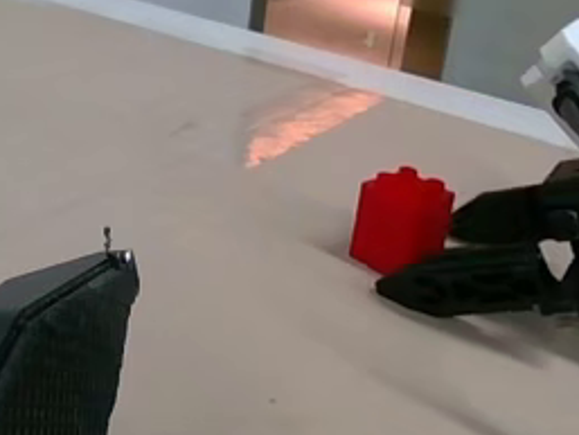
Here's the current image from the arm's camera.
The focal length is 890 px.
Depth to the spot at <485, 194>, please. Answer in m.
0.398 metres.
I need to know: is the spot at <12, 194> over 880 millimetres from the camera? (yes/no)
No.
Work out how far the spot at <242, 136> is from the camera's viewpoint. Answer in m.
0.548 metres.
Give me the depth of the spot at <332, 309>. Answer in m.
0.359 metres.
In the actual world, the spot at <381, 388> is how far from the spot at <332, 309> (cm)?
5.5 centimetres.
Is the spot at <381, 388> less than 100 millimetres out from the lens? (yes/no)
No.
